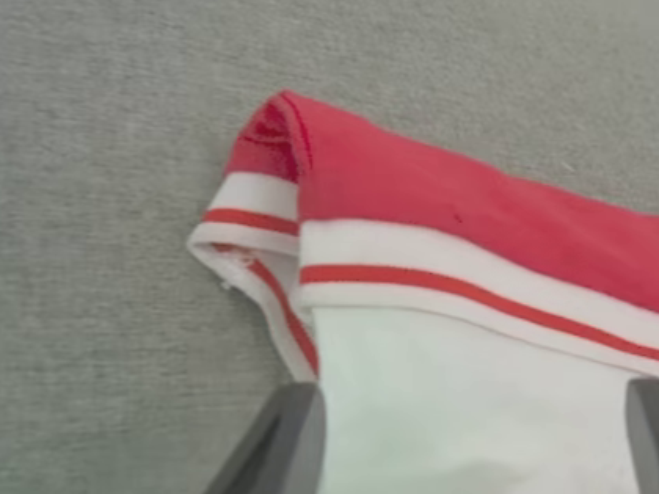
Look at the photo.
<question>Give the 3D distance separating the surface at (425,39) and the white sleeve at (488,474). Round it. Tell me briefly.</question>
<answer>About 7 in, straight-line.</answer>
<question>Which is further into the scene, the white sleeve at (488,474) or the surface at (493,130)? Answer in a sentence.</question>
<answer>The surface at (493,130) is deeper.</answer>
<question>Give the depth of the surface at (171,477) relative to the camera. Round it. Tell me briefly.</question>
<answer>6 in or so.</answer>
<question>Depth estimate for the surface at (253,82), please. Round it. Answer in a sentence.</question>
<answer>It's roughly 9 in from the lens.</answer>
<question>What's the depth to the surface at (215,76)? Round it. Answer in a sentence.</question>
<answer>Its depth is about 9 in.</answer>
